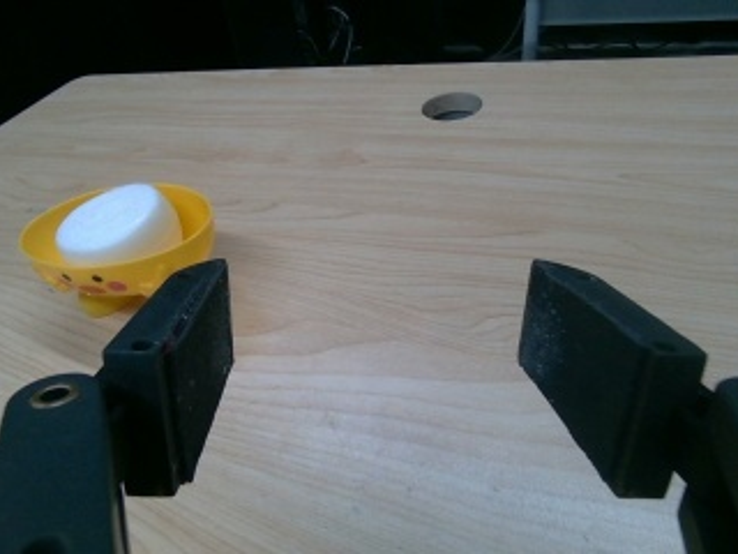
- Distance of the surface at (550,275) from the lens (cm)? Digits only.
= 9.5
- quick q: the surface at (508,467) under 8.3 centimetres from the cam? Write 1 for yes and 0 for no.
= 0
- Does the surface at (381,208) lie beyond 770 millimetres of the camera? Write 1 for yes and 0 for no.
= 0
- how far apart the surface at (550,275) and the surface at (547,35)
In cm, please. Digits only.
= 197.1
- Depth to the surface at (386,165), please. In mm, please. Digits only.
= 377
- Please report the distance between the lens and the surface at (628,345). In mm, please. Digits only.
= 75
